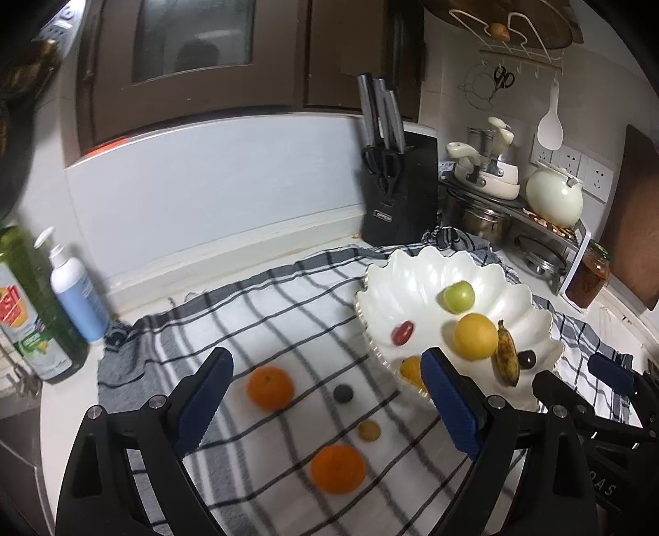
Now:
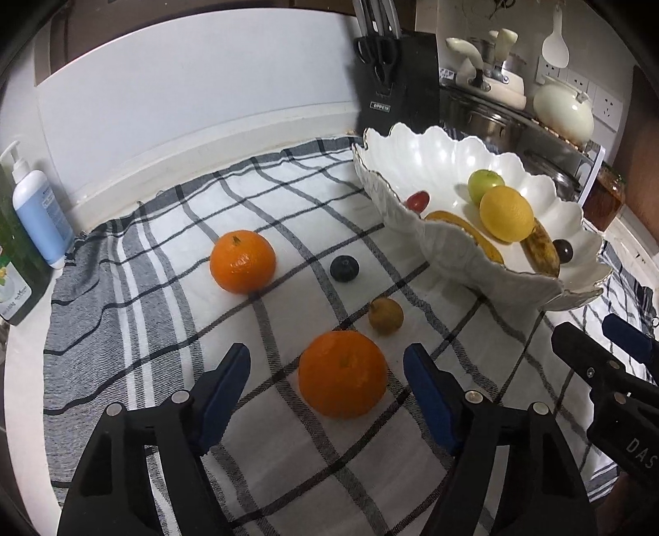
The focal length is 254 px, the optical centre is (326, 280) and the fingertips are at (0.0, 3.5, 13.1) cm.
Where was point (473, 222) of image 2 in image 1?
[447, 344]
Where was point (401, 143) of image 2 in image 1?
[398, 271]
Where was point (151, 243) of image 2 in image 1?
[189, 349]
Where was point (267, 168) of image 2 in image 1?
[283, 282]
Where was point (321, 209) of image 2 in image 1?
[328, 335]
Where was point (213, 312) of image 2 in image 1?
[249, 420]
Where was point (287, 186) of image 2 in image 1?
[300, 307]
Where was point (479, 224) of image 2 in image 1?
[452, 345]
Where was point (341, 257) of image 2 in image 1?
[341, 385]
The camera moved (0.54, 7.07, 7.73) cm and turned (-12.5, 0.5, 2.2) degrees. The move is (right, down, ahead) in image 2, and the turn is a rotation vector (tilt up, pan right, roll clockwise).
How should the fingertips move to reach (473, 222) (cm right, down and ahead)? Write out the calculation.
Same point in image 1: (447, 344)
Lens distortion: too large to triangulate
Estimated depth ≈ 23.5 cm
Right of the camera ≈ 15.7 cm
Down from the camera ≈ -6.2 cm
Offset = (right, down, depth) - fingertips = (15.7, -6.2, 23.5) - (0.0, 3.5, 13.1) = (15.7, -9.7, 10.4) cm
If I closed now, would that point be between the fingertips? no
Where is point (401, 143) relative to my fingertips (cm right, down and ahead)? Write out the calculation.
Same point in image 1: (398, 271)
Lens distortion: too large to triangulate
Estimated depth ≈ 26.3 cm
Right of the camera ≈ 8.9 cm
Down from the camera ≈ -16.4 cm
Offset = (right, down, depth) - fingertips = (8.9, -16.4, 26.3) - (0.0, 3.5, 13.1) = (8.9, -19.9, 13.2) cm
If I closed now, would that point be between the fingertips? no
